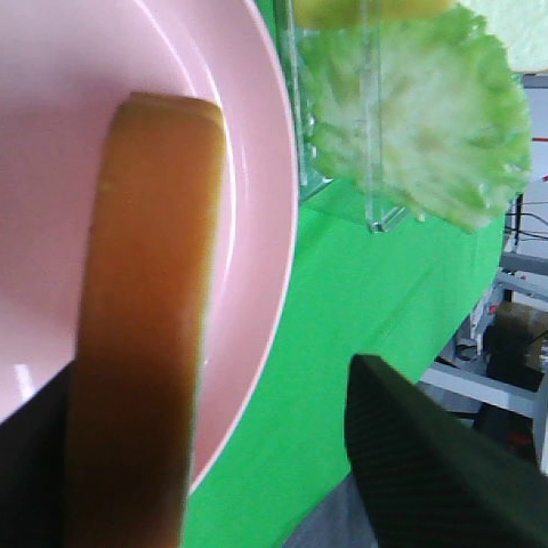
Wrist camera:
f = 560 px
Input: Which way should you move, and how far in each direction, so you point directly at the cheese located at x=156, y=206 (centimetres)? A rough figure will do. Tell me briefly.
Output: 1 centimeter left and 5 centimeters up.
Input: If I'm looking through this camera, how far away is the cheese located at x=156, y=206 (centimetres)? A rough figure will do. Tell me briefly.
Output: Around 7 centimeters.
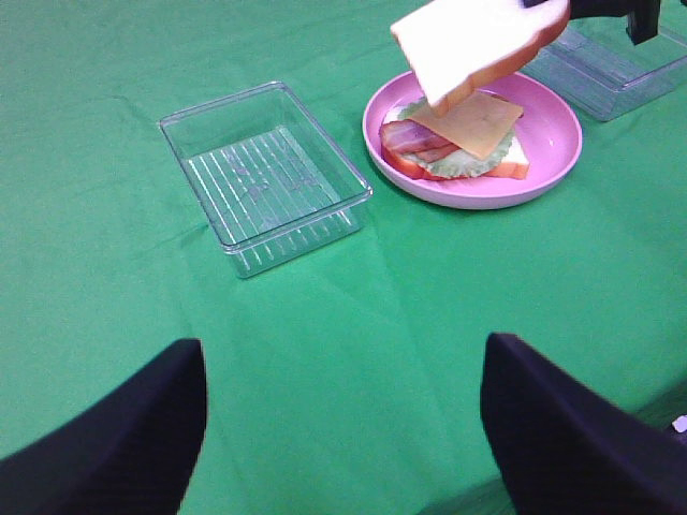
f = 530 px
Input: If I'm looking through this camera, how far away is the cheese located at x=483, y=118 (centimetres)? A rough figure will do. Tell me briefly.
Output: Around 52 centimeters.
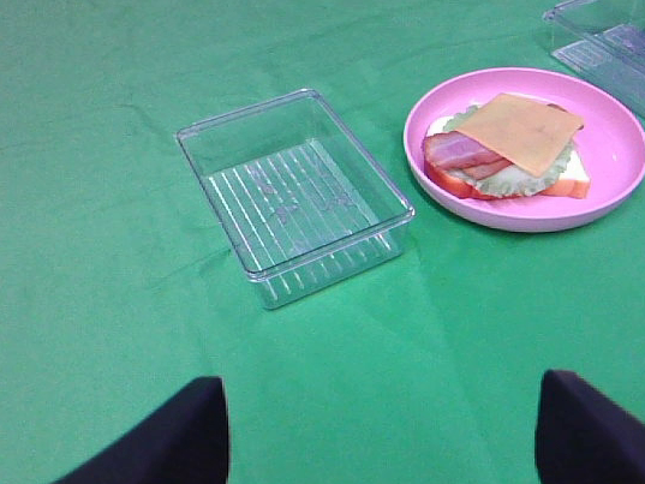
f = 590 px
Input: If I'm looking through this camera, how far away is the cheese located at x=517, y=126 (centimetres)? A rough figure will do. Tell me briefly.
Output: Around 52 centimeters.
